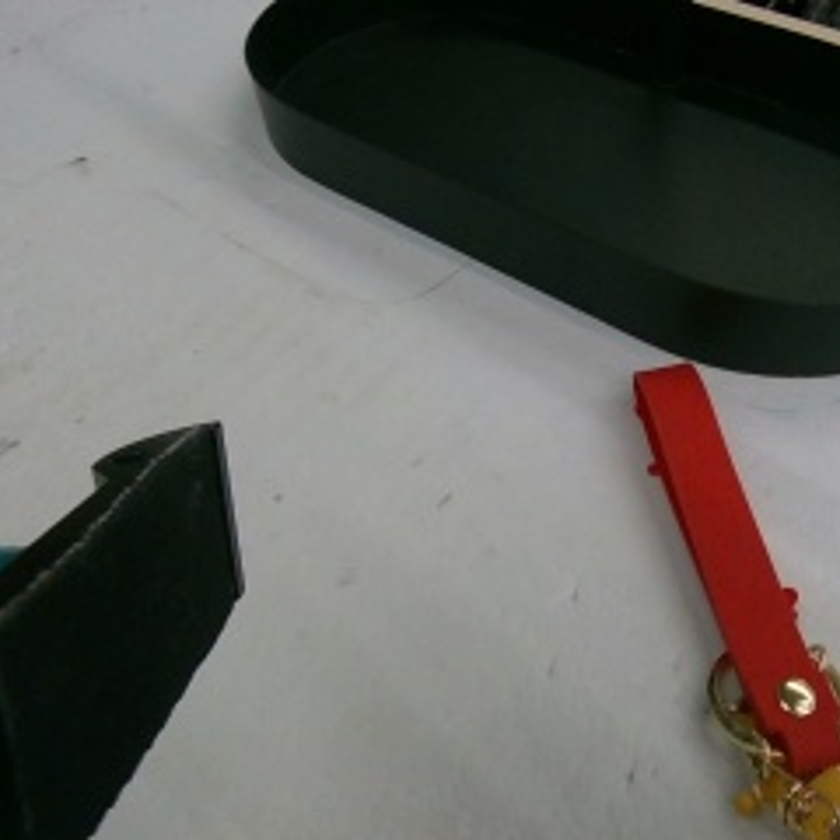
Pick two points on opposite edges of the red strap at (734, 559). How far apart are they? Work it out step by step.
Actual span ≈ 10.3 cm
Opposite edges: (658, 373), (822, 771)
Span in the image = √((822 - 658)² + (771 - 373)²) = 430 px
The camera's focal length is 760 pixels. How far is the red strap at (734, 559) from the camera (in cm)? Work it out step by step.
Distance = focal length × actual span / span in the image = 760 × 10.3 / 430 = 18.2 cm
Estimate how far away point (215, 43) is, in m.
0.362
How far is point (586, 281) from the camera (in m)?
0.232
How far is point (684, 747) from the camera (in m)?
0.161
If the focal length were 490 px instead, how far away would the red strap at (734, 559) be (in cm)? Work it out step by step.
Distance = focal length × actual span / span in the image = 490 × 10.3 / 430 = 11.7 cm
